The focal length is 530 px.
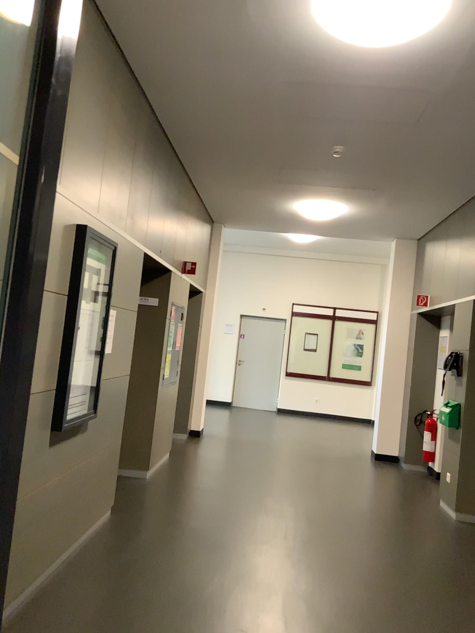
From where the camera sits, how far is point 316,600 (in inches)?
119

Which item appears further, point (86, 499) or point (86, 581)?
point (86, 499)

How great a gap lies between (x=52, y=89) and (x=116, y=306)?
247 centimetres

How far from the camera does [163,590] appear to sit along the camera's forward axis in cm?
294

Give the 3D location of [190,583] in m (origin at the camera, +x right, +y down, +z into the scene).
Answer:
(-0.28, 1.56, 3.07)

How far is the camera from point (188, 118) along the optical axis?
159 inches

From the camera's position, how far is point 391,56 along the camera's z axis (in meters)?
2.92

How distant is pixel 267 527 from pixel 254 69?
3296 mm

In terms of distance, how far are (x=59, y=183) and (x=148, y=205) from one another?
1599mm

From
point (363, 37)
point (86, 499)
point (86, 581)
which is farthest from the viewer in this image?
point (86, 499)

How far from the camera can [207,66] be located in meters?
3.25

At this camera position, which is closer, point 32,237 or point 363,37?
point 32,237

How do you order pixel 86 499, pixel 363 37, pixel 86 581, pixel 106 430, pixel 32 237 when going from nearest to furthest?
pixel 32 237
pixel 363 37
pixel 86 581
pixel 86 499
pixel 106 430

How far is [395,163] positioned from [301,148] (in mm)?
817

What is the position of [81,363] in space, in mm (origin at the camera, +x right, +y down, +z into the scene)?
(-914, 285, 3074)

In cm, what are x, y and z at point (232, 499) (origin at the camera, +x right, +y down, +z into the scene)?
(-5, 166, 472)

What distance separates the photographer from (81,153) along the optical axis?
2807mm

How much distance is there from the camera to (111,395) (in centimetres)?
372

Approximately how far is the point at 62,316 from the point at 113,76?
1516 millimetres

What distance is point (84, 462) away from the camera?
3.34 metres

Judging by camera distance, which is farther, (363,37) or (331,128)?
(331,128)

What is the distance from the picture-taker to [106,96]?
3070mm

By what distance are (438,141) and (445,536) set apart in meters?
3.19
